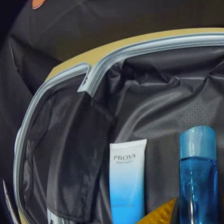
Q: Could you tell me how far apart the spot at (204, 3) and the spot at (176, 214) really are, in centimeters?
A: roughly 55.6 cm
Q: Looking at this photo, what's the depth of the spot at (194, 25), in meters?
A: roughly 0.455 m
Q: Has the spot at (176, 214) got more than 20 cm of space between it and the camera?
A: no
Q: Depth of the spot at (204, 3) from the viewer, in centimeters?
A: roughly 39.1 cm
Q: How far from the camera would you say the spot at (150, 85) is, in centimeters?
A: roughly 31.2 cm
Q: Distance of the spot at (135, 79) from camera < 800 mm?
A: yes
